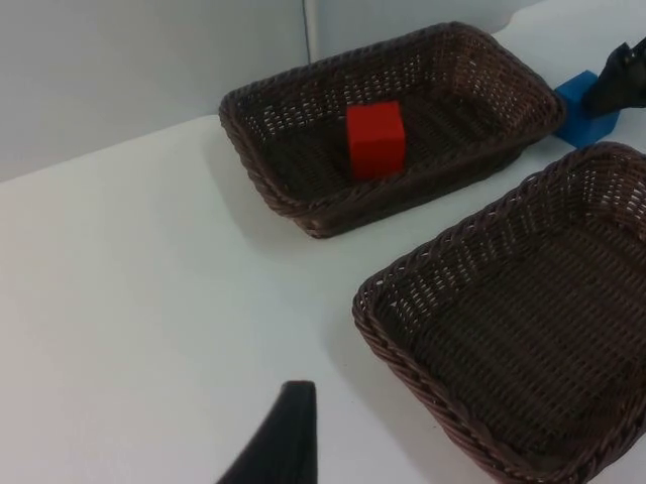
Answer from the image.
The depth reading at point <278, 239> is 22.8in.
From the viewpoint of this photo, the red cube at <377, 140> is 22.0in away.
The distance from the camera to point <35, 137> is 25.0in.
